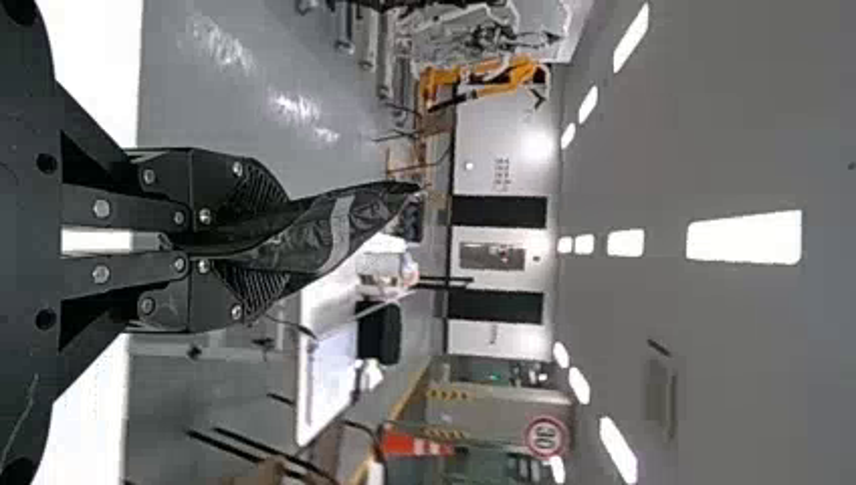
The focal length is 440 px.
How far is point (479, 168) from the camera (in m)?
9.371
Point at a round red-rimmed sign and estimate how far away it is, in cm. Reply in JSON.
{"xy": [546, 439], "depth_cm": 484.0}
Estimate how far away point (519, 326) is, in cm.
934.0
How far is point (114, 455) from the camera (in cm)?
50.5
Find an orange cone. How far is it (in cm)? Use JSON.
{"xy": [402, 445], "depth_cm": 456.4}
